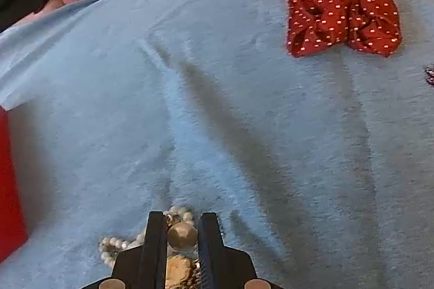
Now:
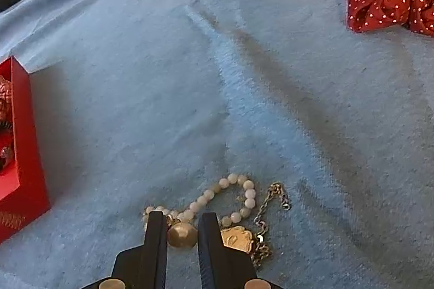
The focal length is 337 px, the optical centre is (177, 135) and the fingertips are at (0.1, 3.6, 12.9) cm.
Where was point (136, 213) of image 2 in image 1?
[96, 243]
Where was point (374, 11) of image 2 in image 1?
[309, 35]
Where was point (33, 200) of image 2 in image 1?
[12, 233]
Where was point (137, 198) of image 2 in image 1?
[96, 230]
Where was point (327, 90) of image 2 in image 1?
[264, 119]
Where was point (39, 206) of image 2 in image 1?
[18, 238]
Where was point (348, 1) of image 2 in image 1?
[288, 25]
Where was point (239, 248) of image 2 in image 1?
[178, 275]
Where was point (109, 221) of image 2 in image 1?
[74, 251]
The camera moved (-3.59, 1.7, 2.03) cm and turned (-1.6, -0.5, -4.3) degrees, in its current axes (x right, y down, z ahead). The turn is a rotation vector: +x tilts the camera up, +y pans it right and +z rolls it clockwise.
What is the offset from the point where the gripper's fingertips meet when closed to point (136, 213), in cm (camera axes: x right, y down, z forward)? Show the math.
Match in image 1: (96, 243)
Lens distortion: too large to triangulate
Depth ≈ 21.1 cm
Right of the camera ≈ -2.6 cm
Down from the camera ≈ 5.1 cm
Offset = (right, down, depth) - fingertips = (-2.6, 5.1, 21.1) - (0.1, 3.6, 12.9) = (-2.7, 1.5, 8.2) cm
Between the fingers? no
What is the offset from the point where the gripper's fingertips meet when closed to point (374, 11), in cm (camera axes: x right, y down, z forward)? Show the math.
Match in image 1: (309, 35)
Lens distortion: too large to triangulate
Depth ≈ 18.9 cm
Right of the camera ≈ 13.4 cm
Down from the camera ≈ -8.4 cm
Offset = (right, down, depth) - fingertips = (13.4, -8.4, 18.9) - (0.1, 3.6, 12.9) = (13.3, -12.0, 6.0) cm
Between the fingers? no
